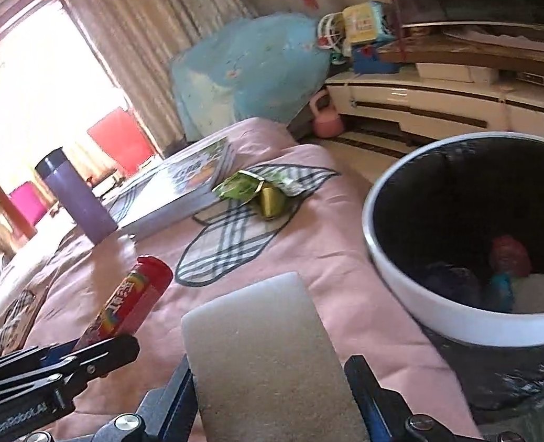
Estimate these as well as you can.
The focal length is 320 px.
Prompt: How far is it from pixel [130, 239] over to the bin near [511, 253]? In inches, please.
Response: Around 18.9 in.

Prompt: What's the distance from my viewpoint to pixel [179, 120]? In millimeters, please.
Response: It's roughly 2212 mm from the lens.

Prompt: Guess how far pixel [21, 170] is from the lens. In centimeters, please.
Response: Its depth is about 264.5 cm.

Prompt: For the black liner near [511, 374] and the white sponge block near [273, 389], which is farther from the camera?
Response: That's the black liner.

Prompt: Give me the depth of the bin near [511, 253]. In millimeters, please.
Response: 249 mm from the camera.

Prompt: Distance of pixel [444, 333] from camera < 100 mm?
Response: nope

